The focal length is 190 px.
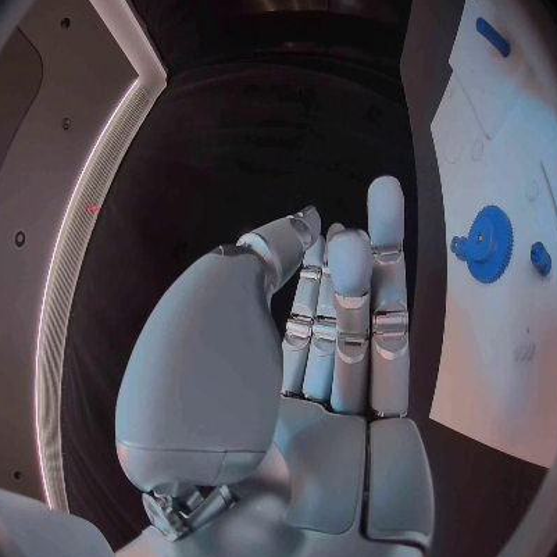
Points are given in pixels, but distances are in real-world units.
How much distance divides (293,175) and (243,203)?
0.213m

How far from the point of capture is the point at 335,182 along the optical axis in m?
0.671

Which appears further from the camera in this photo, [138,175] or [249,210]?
[138,175]

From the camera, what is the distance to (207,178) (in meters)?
0.764

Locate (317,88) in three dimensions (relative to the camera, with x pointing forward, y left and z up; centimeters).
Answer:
(78.4, -21.0, 77.7)

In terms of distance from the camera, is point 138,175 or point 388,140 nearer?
point 388,140

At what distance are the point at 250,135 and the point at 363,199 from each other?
54.0 centimetres

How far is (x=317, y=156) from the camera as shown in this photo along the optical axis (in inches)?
27.78

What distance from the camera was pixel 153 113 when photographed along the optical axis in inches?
38.81

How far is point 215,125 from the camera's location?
2.714 feet

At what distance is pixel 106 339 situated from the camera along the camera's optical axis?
2.293ft

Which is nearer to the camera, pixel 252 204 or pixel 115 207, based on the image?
pixel 252 204

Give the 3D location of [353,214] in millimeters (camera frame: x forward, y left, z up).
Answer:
(636, -267, 182)

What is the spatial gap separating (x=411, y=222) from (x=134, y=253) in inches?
47.30

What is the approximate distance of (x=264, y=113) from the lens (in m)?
0.793

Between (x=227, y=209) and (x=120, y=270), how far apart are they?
2.045 ft

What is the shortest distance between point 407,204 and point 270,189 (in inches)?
20.84

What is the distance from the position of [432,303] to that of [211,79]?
142.9 centimetres

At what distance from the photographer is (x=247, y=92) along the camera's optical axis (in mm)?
847

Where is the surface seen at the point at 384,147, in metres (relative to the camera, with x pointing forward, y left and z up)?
(0.673, -0.452, 0.444)

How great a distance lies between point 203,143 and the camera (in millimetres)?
815
